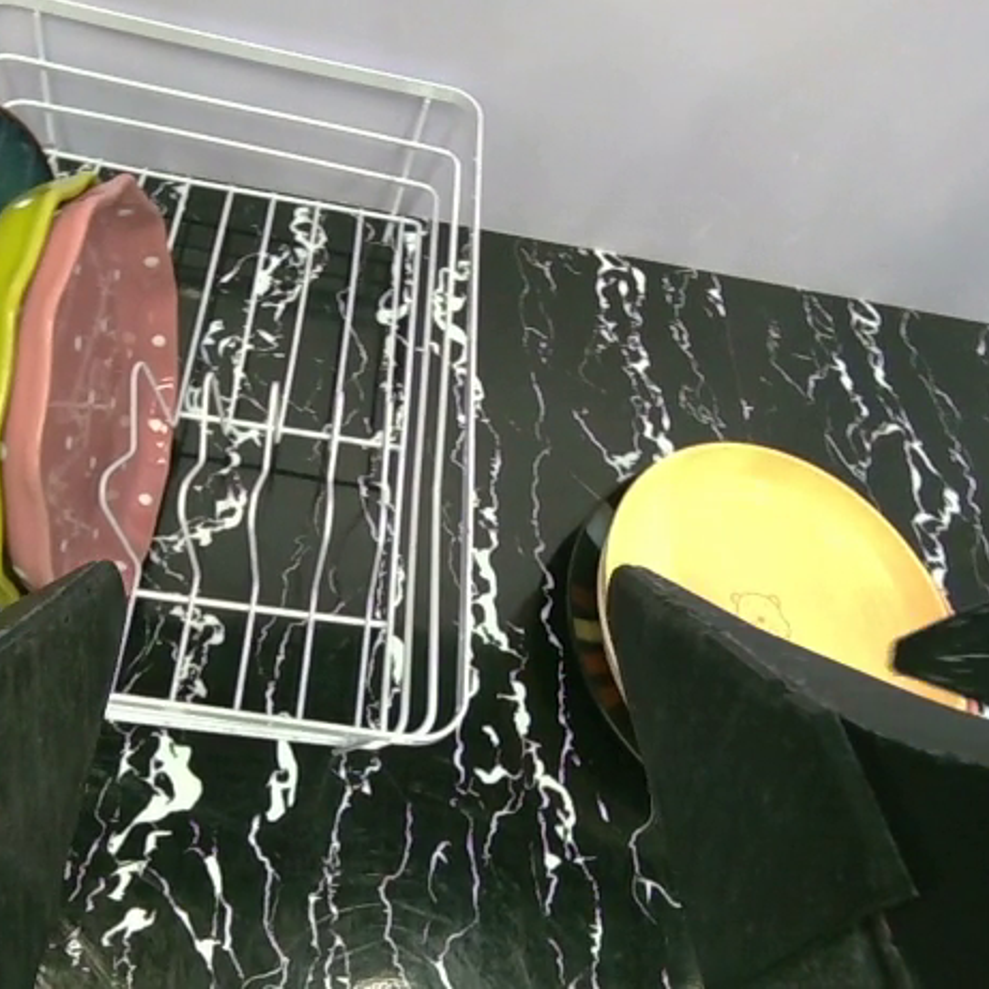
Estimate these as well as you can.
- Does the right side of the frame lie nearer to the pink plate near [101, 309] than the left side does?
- No
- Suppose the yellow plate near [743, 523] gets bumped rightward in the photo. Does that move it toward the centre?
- No
